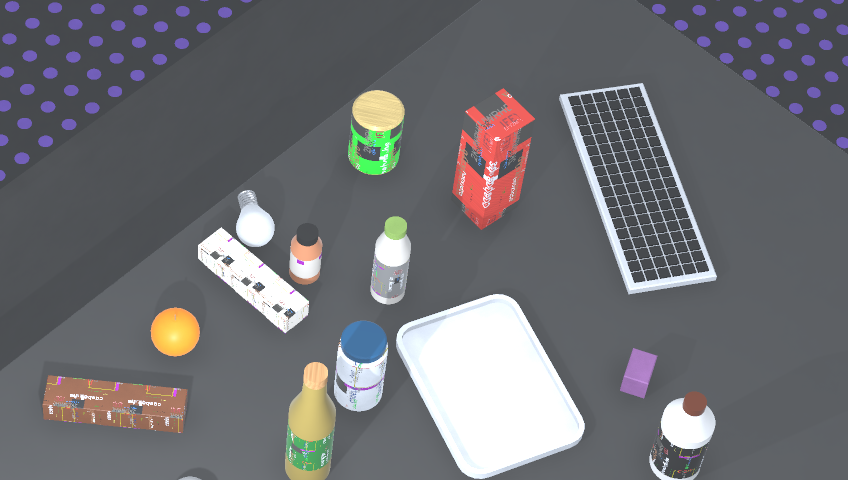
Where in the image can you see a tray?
(489,386)

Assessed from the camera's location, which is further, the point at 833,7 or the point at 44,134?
the point at 833,7

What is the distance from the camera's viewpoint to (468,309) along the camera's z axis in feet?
10.700

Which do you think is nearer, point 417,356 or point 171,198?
point 417,356

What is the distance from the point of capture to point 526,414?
10.415ft

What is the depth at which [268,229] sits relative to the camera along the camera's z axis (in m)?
3.269

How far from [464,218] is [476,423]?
343 mm

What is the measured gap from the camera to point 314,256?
3222 millimetres

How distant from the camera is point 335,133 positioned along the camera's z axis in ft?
11.257

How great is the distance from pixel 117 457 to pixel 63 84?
131.3 centimetres

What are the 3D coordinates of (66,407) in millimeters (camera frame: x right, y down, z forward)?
(-468, 219, 3081)

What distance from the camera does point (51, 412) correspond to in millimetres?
3093

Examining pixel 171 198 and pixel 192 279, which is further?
pixel 171 198

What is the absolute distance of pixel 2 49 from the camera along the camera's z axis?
427.9 cm

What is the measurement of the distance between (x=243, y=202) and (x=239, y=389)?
11.37 inches

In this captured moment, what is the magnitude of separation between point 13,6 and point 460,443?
1.608 meters

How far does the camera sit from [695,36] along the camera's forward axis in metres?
4.442

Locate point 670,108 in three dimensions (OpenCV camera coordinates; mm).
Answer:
(368, -196, 3513)
